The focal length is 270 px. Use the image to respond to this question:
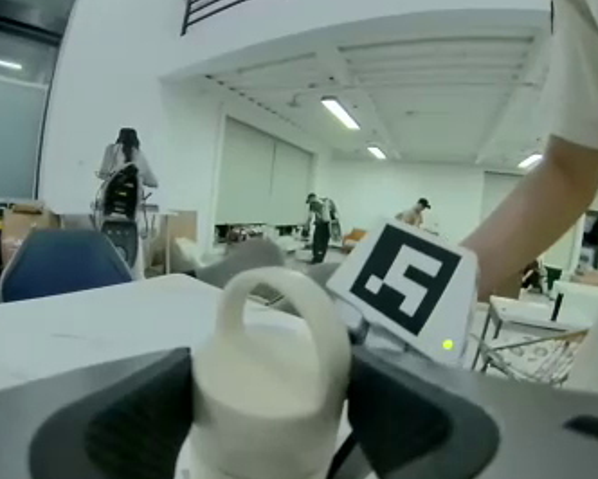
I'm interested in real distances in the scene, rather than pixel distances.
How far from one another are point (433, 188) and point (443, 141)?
3.219 ft

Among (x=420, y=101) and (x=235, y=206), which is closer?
(x=420, y=101)

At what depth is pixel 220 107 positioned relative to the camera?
3708mm

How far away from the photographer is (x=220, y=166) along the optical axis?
4019 millimetres

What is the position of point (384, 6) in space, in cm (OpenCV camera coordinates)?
(67.4, -169.5, 156.6)

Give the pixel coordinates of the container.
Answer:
(260, 433)

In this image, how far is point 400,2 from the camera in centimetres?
151.2

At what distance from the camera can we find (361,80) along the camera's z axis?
308.2 cm

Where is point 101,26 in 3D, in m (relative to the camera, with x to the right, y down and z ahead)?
(-2.087, -2.295, 1.955)

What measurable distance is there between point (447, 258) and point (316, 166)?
6.172 meters

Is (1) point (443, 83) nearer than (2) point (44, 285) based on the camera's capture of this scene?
No

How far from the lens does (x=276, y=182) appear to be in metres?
5.525

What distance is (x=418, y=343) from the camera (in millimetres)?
138

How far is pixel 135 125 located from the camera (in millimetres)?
2632

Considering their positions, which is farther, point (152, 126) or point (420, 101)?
point (420, 101)

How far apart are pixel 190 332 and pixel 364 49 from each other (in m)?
3.001

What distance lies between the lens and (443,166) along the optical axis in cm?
526.4

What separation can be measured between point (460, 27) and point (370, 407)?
8.093 feet
